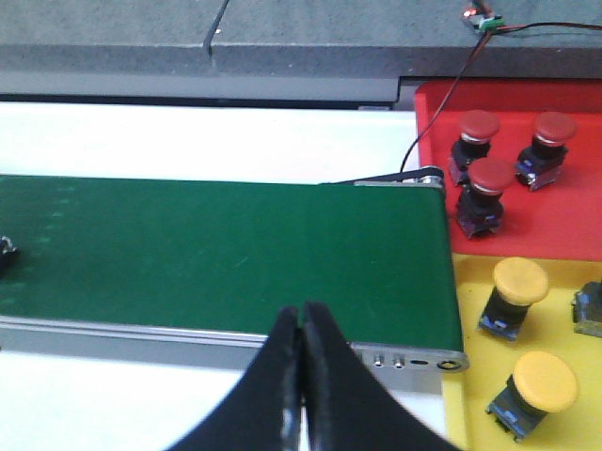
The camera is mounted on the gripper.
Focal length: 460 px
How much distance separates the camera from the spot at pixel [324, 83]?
Along the camera's viewing axis, the spot at pixel [324, 83] is 56.8 centimeters out.
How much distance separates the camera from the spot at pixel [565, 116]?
Along the camera's viewing axis, the spot at pixel [565, 116] is 43.4 centimeters out.
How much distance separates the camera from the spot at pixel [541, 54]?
Along the camera's viewing axis, the spot at pixel [541, 54] is 49.1 centimeters out.
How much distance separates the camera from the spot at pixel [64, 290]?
Along the camera's viewing axis, the spot at pixel [64, 290] is 36.4 centimeters out.
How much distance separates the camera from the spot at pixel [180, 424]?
Along the camera's viewing axis, the spot at pixel [180, 424] is 36.3 centimeters out.
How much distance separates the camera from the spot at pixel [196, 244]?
Along the camera's viewing axis, the spot at pixel [196, 244] is 38.2 centimeters out.
